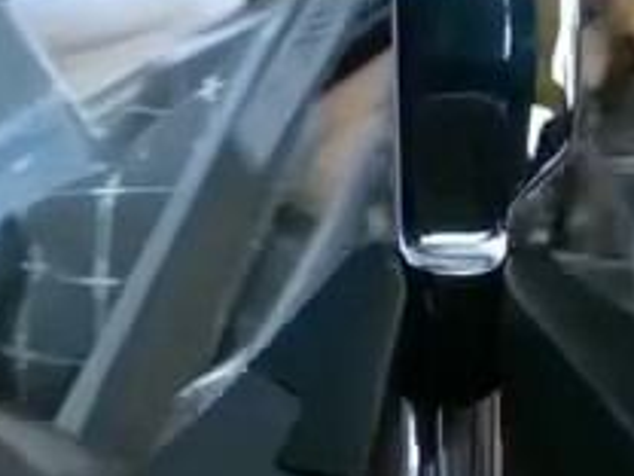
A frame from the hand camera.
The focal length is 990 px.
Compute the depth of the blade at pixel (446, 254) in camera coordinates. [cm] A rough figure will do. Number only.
10

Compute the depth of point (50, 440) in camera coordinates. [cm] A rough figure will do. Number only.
33

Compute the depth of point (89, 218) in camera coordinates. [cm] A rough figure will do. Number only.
35

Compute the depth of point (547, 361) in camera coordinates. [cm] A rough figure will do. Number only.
8

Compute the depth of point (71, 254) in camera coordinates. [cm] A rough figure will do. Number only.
36

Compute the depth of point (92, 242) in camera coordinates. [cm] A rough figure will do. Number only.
35

